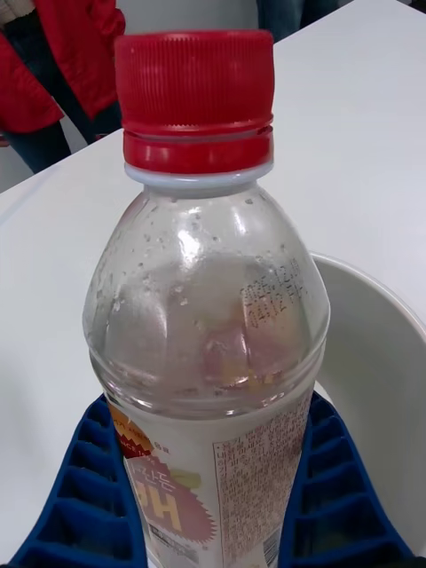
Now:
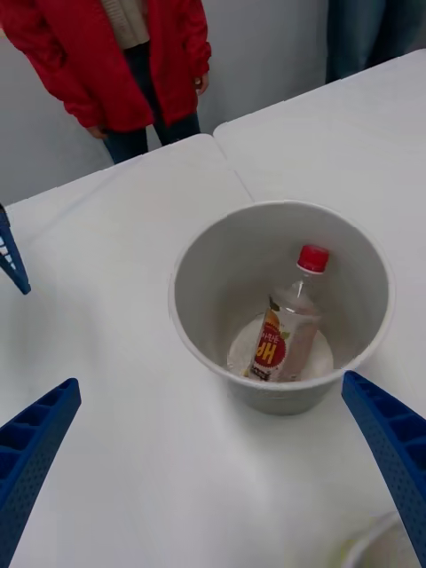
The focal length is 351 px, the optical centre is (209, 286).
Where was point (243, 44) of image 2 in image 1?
[158, 8]
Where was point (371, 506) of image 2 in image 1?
out of view
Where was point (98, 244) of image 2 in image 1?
[16, 298]
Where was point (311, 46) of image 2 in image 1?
[237, 3]
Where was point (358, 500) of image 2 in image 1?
out of view
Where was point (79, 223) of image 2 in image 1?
out of view
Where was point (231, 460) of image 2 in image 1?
out of view
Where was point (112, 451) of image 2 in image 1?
out of view
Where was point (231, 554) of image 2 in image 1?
out of view
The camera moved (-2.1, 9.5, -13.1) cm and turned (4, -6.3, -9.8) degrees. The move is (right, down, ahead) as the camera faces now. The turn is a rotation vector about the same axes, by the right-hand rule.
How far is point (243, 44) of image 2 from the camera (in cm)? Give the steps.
In image 1: (158, 8)
Lens distortion: too large to triangulate
Estimated depth ≈ 120.0 cm
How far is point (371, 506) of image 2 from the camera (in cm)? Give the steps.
In image 1: out of view, so can't triangulate
Estimated depth ≈ 40.6 cm
